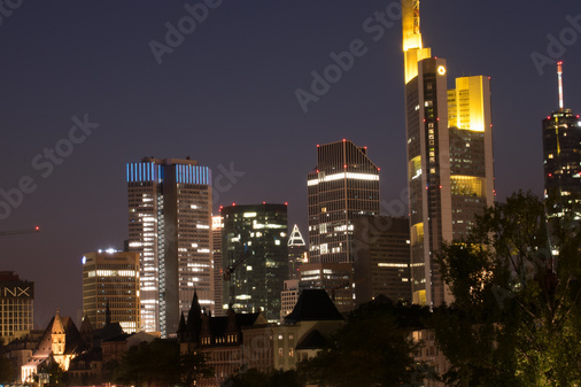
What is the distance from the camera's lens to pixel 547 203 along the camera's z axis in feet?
229

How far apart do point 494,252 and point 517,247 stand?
270 cm

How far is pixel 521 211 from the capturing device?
6954 centimetres

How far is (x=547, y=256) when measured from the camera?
68718 millimetres

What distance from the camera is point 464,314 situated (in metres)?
72.6

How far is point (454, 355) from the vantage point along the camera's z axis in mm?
69238

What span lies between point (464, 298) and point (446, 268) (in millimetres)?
3142

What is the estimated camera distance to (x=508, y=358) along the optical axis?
217 ft

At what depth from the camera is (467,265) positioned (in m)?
72.4

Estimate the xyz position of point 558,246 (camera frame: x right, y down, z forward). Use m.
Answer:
(16.50, 3.26, 68.05)

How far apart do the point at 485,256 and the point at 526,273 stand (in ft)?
12.6

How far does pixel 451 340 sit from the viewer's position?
6908cm

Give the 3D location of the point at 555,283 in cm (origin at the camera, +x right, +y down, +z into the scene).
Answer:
(1619, 549, 6761)

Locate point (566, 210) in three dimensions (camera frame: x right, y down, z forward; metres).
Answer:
(17.76, 1.12, 71.19)

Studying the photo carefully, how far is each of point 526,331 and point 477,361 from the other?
143 inches

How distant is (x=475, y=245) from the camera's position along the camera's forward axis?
72.9 metres

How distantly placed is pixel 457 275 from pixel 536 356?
9.43m

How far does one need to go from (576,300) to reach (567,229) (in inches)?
183
